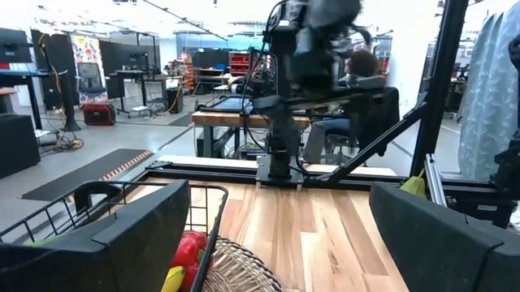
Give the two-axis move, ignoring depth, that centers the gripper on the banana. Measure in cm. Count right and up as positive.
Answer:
-11.6, -19.9
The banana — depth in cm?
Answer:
32.1
